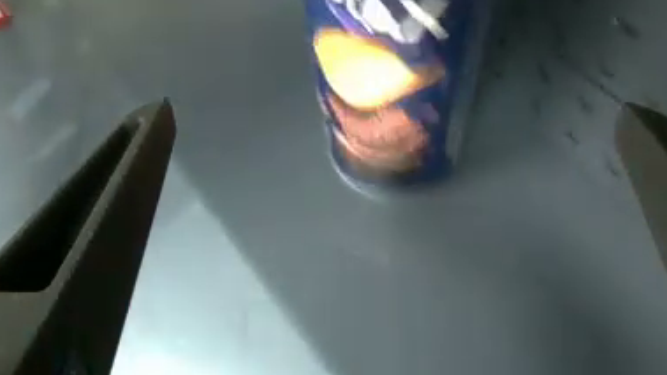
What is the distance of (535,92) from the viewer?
293mm

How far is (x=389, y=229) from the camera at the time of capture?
0.290 metres

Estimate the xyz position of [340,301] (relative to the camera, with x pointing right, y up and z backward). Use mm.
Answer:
(4, -53, -276)

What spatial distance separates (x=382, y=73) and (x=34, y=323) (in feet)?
0.533

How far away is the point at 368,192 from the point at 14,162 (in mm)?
194

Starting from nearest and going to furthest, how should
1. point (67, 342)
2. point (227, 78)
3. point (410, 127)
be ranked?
point (67, 342), point (410, 127), point (227, 78)

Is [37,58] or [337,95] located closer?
[337,95]

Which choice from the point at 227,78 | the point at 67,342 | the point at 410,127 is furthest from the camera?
the point at 227,78

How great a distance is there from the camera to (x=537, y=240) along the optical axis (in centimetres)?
27.8

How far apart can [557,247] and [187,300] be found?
0.179 meters

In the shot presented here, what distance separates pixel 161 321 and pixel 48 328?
0.213m

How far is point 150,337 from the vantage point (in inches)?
10.85

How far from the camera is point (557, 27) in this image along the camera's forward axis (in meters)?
0.253

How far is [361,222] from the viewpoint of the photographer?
0.293 m

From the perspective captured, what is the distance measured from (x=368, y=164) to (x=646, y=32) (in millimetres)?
131

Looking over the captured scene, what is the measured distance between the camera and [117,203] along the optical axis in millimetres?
94

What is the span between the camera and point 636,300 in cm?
26.1

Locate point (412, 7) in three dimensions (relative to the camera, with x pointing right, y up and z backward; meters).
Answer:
(0.026, 0.059, -0.185)

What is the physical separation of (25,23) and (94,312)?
34.8 centimetres

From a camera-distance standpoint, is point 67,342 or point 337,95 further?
point 337,95

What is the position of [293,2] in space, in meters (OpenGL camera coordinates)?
(-0.026, 0.120, -0.365)

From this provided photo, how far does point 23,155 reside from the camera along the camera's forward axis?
0.322 m
